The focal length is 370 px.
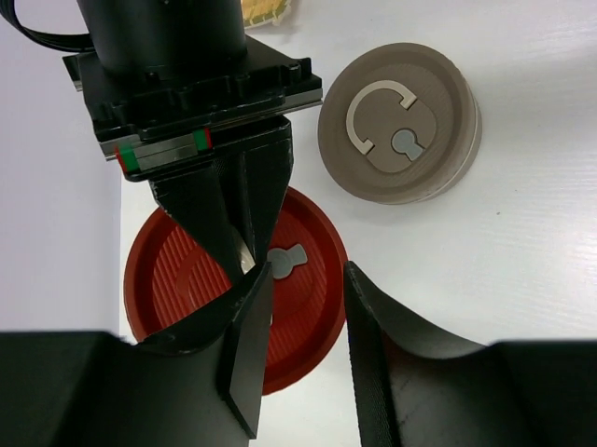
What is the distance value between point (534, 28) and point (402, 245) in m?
0.190

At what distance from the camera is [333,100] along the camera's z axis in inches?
11.27

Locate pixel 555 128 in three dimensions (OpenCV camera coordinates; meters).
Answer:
(0.179, -0.068, 0.256)

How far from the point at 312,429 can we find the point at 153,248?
11.95 inches

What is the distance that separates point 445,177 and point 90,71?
21.1 cm

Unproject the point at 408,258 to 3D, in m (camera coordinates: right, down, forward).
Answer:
(0.092, 0.030, 0.321)

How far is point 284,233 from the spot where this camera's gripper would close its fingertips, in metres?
0.053

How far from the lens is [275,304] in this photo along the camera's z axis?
0.188 m

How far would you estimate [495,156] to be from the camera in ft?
0.912

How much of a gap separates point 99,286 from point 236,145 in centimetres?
57.0

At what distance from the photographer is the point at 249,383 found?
0.318 ft

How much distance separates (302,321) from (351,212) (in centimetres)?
18.0

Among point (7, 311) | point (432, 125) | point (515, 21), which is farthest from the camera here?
point (7, 311)

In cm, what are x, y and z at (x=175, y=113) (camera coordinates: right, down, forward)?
(-4.1, -3.6, 11.7)

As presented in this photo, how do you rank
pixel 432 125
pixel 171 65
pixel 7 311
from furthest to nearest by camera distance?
pixel 7 311 → pixel 432 125 → pixel 171 65

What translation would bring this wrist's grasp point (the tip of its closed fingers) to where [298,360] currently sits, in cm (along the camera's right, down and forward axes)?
(-0.4, 4.9, 3.2)

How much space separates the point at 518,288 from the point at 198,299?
0.767 feet

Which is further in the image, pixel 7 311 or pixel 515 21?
pixel 7 311

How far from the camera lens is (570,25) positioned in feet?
0.817

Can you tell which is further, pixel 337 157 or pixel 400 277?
pixel 400 277

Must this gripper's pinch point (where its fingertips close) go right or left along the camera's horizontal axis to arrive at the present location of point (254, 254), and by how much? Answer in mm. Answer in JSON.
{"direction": "left", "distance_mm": 22}

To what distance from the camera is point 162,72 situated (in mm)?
121

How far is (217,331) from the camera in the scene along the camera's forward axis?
79mm

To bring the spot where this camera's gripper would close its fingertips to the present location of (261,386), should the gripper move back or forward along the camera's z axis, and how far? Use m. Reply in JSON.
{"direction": "back", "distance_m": 0.031}

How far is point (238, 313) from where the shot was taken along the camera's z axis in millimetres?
91

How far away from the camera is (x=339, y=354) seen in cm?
36.6

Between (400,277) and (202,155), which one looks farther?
(400,277)
